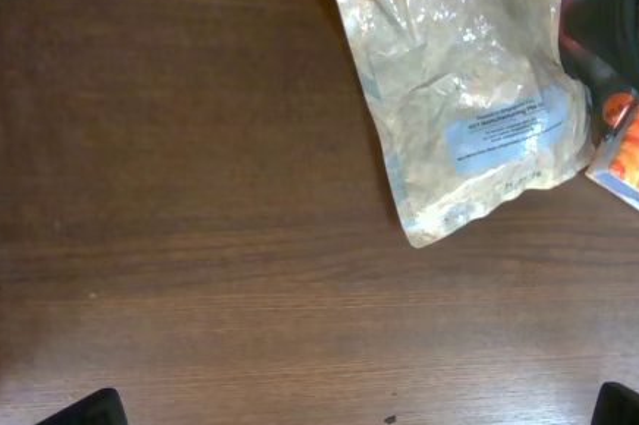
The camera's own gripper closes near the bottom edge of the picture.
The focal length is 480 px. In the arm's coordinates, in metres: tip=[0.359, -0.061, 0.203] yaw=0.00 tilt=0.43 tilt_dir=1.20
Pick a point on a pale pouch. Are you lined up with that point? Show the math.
Pale pouch: pixel (477, 104)
Where the gripper would land: (307, 278)
Error right in the image ≈ 0.100 m
Error up in the image ≈ 0.108 m
Image right, in the arm's axes = (cos(yaw), sin(yaw)) = (cos(0.00), sin(0.00)) = (1.000, 0.000)
Image up, in the arm's axes = (-sin(yaw), cos(yaw)) = (0.000, 1.000)
Move = error right * image right + error up * image up = 0.100 * (1.000, 0.000) + 0.108 * (0.000, 1.000) = (0.100, 0.108) m
Target = tip + move = (0.359, -0.061) + (0.100, 0.108) = (0.459, 0.047) m
Distance to move = sqrt(0.100^2 + 0.108^2) = 0.147 m
Lined up (within 0.02 m)? 0.147 >= 0.02, so no
